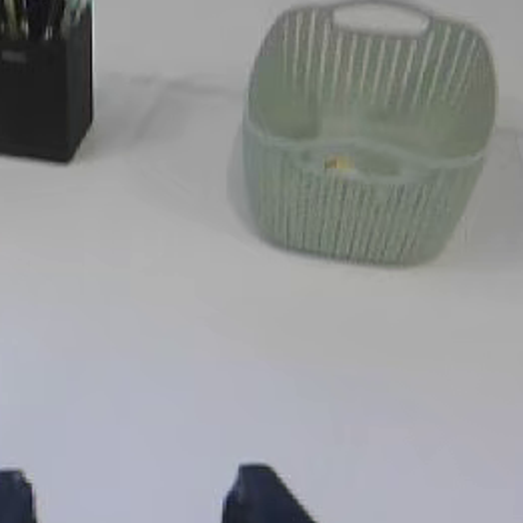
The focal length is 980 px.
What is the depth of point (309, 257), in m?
0.64
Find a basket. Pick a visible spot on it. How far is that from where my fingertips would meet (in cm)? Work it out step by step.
Where the fingertips would meet: at (124, 497), depth ≈ 12.1 cm
Basket: at (367, 123), depth ≈ 76.1 cm
Ahead = object depth − fingertip depth = 76.1 − 12.1 = 64.0 cm
Right of the fingertips ≈ 18.2 cm
Down from the fingertips ≈ -15.5 cm
Distance = √(ahead² + right² + down²) = √(64.0² + 18.2² + (-15.5)²) = 68.3 cm
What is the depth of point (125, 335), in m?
0.59
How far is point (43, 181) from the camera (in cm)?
70.8
